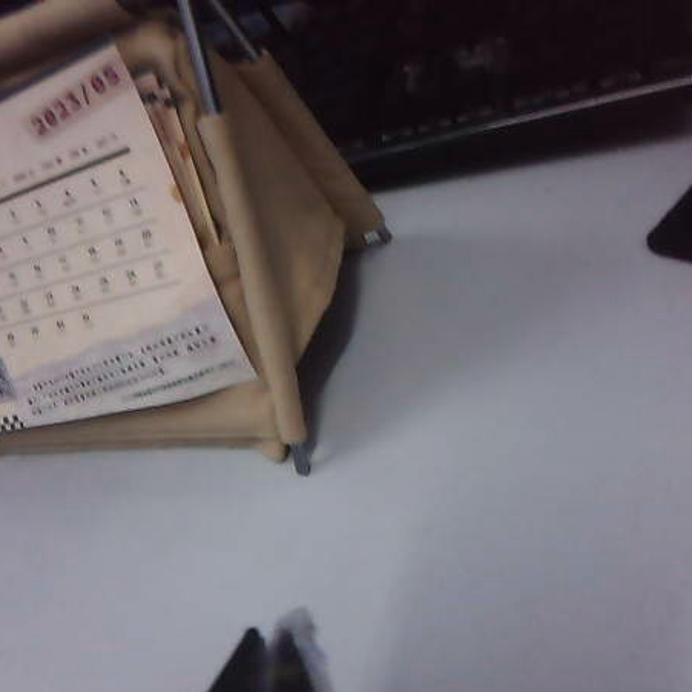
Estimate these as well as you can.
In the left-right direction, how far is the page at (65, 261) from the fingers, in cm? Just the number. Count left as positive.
9.0
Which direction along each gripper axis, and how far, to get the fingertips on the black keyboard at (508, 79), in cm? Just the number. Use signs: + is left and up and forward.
[-8.3, 2.6, 28.1]
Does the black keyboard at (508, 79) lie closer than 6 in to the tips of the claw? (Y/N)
N
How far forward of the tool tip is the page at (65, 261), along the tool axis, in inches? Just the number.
6.6
